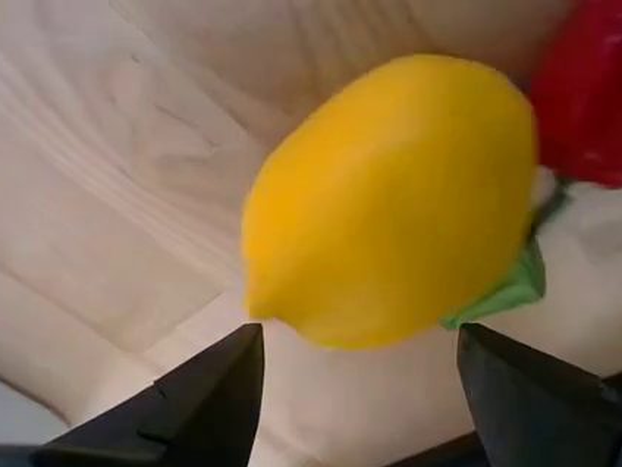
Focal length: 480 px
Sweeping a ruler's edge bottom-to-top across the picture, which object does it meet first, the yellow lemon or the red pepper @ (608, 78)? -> The yellow lemon.
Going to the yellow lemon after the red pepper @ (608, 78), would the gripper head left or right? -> Left.
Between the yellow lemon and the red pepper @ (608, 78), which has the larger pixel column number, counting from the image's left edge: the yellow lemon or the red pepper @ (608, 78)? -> The red pepper.
